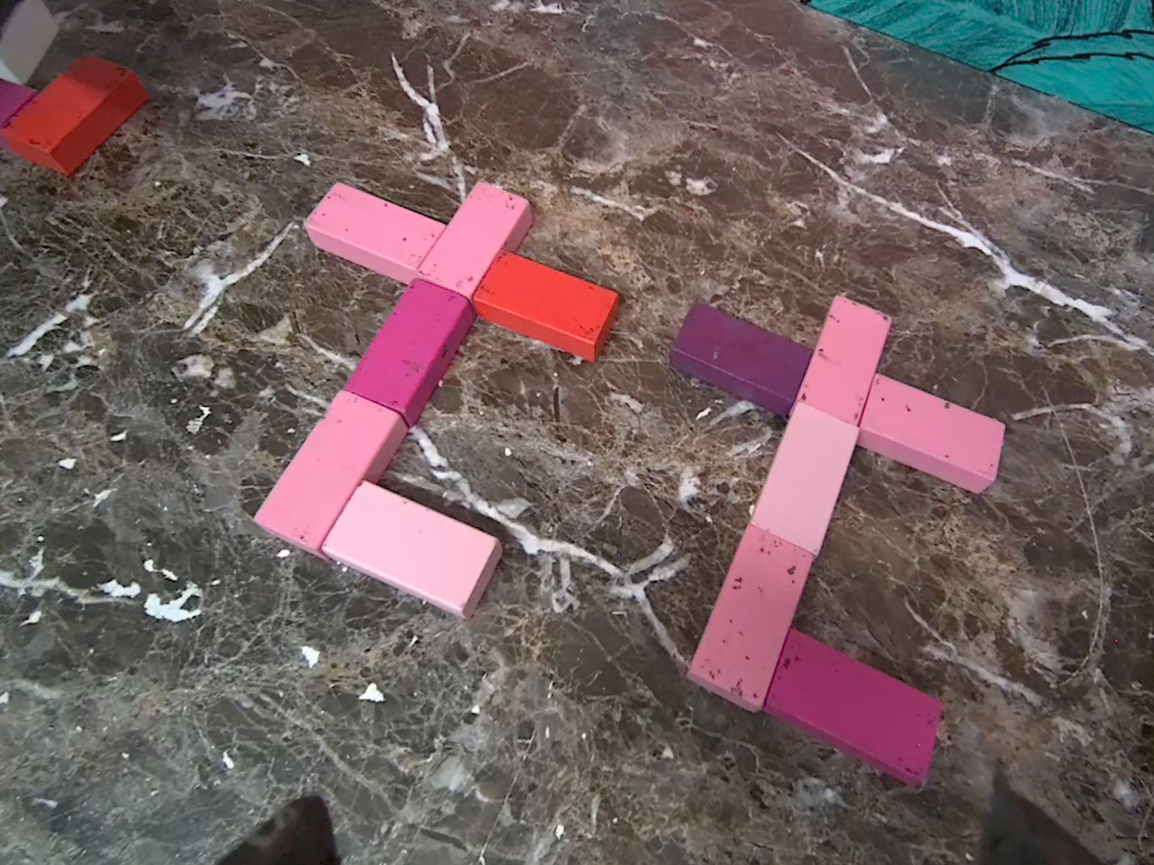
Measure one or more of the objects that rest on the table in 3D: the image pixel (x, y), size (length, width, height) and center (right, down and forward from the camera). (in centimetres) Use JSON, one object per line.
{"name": "red block", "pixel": [542, 303], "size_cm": [6.2, 3.1, 1.5], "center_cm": [-1.3, -5.2, 30.7]}

